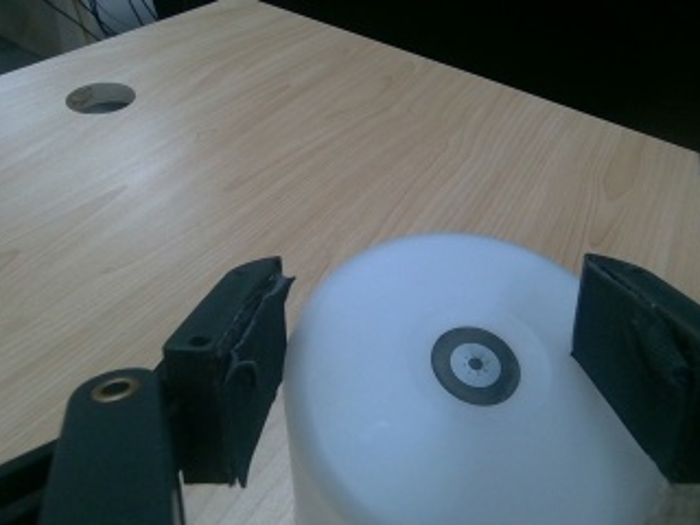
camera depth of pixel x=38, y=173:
0.31 m
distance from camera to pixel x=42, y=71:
0.40 m
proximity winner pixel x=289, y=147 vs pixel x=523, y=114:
pixel x=289, y=147
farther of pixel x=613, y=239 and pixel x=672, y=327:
pixel x=613, y=239
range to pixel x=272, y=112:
0.38 m
